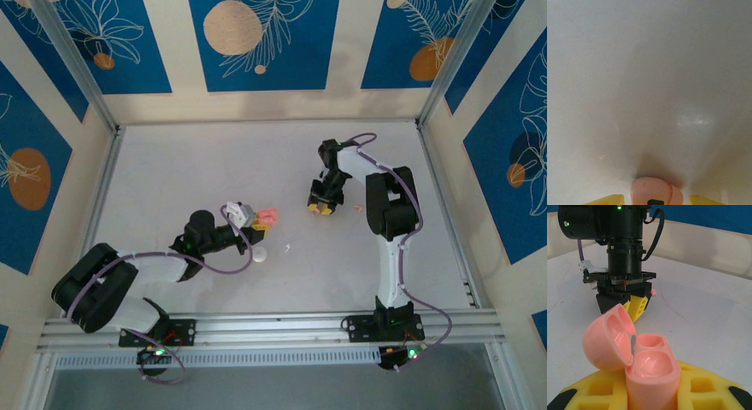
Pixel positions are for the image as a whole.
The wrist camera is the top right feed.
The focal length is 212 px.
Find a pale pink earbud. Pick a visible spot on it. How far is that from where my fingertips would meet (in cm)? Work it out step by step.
Where the fingertips would meet: pixel (655, 204), depth ~ 9.4 cm
Pale pink earbud: pixel (654, 196), depth ~ 8.2 cm
Ahead = object depth - fingertip depth = 8.2 - 9.4 = -1.2 cm
Right of the fingertips ~ -0.1 cm
Down from the fingertips ~ -0.8 cm
Distance = sqrt(ahead**2 + right**2 + down**2) = sqrt((-1.2)**2 + (-0.1)**2 + (-0.8)**2) = 1.4 cm
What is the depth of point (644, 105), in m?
0.068
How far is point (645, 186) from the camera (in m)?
0.084
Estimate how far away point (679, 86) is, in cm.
6.1
